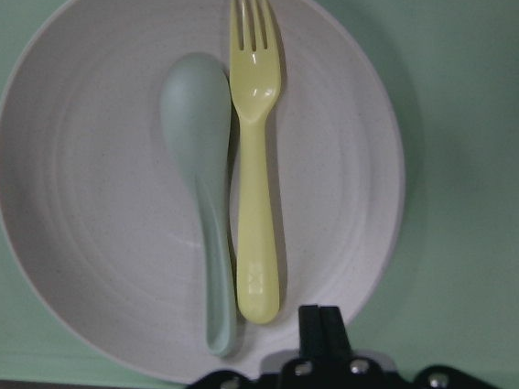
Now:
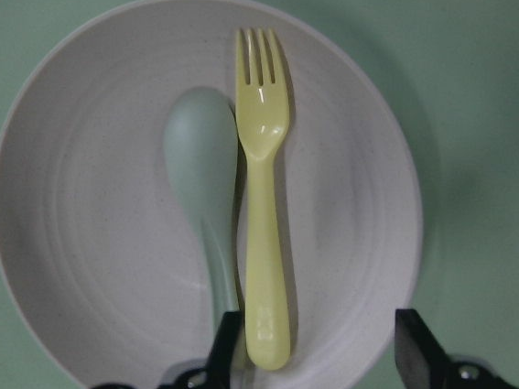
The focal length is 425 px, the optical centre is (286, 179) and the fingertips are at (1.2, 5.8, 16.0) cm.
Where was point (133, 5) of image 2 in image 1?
out of view
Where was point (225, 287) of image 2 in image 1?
[218, 245]
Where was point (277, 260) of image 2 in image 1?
[268, 218]
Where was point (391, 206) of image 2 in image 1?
[376, 166]
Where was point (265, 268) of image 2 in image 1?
[256, 225]
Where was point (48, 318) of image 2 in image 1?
[48, 274]
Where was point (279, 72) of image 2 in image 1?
[271, 38]
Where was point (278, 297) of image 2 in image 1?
[268, 253]
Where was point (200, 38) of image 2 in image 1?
[196, 5]
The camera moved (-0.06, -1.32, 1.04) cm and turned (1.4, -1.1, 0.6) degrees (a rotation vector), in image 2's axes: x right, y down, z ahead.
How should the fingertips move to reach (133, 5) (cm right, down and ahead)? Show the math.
Match in image 1: out of view, so can't triangulate
Depth by eye ≈ 18.0 cm
Right of the camera = (x - centre x) · depth / focal length = (133 - 286) · 18.0 / 425 = -6.5 cm
Down from the camera = (y - centre y) · depth / focal length = (5 - 179) · 18.0 / 425 = -7.4 cm
From the fingertips = (right, down, depth) - fingertips = (-6.5, -7.4, 18.0) - (1.2, 5.8, 16.0) = (-7.7, -13.2, 2.0) cm
Would closing now pinch that exact spot? no
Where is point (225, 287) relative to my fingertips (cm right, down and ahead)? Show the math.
Match in image 1: (218, 245)
Lens distortion: small
Corrected for the turn = (218, 245) rotated by (-1.4, 1.1, -0.6) degrees = (227, 256)
Shift in y = 256 - 287 = -31 px
Pixels from centre = 256 - 179 = 77 px
Depth = (focal length · move down - pixels from centre · move ahead) / shift = (425 · (-1.32) - 77 · 1.04) / (-31) = (-561 - 80.08) / (-31) = -641.08 / (-31) = 20.7 cm
Right of the camera = (x - centre x) · depth / focal length = (225 - 286) · 20.7 / 425 = -3.0 cm
Down from the camera = (y - centre y) · depth / focal length = (287 - 179) · 20.7 / 425 = 5.3 cm
From the fingertips = (right, down, depth) - fingertips = (-3.0, 5.3, 20.7) - (1.2, 5.8, 16.0) = (-4.2, -0.5, 4.7) cm
Would closing now pinch that exact spot? no
